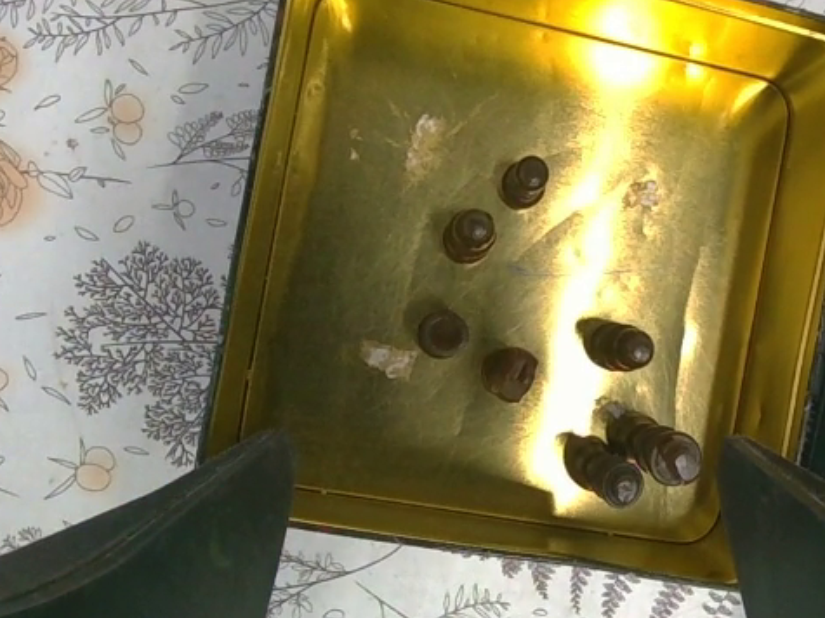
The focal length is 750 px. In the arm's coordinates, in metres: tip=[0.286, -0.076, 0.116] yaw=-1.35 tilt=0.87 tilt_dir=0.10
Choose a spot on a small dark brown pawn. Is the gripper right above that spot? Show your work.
Small dark brown pawn: at (600, 469)
Going straight down, the gripper lands at: (467, 409)
Error right in the image ≈ 0.038 m
Error up in the image ≈ -0.017 m
Image right, in the arm's axes = (cos(yaw), sin(yaw)) = (cos(-1.35), sin(-1.35)) = (0.219, -0.976)
Image up, in the arm's axes = (-sin(yaw), cos(yaw)) = (0.976, 0.219)
Move = error right * image right + error up * image up = 0.038 * (0.219, -0.976) + (-0.017) * (0.976, 0.219) = (-0.008, -0.041) m
New position = tip + move = (0.286, -0.076) + (-0.008, -0.041) = (0.278, -0.117) m
Length of the move = sqrt((-0.008)^2 + (-0.041)^2) = 0.042 m
Lined up (within 0.02 m)? 0.042 >= 0.02, so no
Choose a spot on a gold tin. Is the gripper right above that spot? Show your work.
Gold tin: at (476, 52)
Going straight down, the gripper lands at: (467, 409)
Error right in the image ≈ 0.002 m
Error up in the image ≈ 0.119 m
Image right, in the arm's axes = (cos(yaw), sin(yaw)) = (cos(-1.35), sin(-1.35)) = (0.219, -0.976)
Image up, in the arm's axes = (-sin(yaw), cos(yaw)) = (0.976, 0.219)
Move = error right * image right + error up * image up = 0.002 * (0.219, -0.976) + 0.119 * (0.976, 0.219) = (0.117, 0.024) m
New position = tip + move = (0.286, -0.076) + (0.117, 0.024) = (0.403, -0.052) m
Length of the move = sqrt(0.117^2 + 0.024^2) = 0.119 m
Lined up (within 0.02 m)? 0.119 >= 0.02, so no
